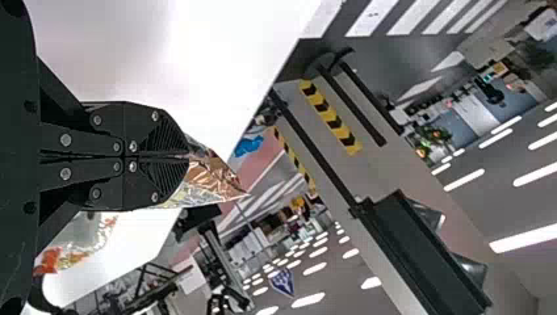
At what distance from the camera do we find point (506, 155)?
7.374m

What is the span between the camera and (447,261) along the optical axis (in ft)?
4.805

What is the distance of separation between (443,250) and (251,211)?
6747mm

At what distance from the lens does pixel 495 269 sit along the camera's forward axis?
240.6 centimetres

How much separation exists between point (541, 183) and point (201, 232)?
5338mm

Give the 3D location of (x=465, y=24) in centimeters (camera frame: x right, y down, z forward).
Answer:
(279.3, -197.5, 421.2)

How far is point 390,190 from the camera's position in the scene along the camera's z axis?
234.1cm

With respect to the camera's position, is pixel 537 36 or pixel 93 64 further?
pixel 537 36

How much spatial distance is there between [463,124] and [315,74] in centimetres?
1317.9

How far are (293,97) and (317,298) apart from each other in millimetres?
5302

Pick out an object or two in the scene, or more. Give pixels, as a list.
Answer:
- held bag [217, 180]

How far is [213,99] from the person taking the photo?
1.674 ft

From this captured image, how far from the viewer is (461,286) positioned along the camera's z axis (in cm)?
143.7

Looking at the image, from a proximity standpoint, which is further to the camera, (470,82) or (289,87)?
(470,82)

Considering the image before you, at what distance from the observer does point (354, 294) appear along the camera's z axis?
5384mm

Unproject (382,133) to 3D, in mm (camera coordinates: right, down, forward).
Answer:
(1020, -225, 2783)

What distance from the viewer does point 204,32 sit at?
36.6 cm

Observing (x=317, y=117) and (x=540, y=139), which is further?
(x=540, y=139)
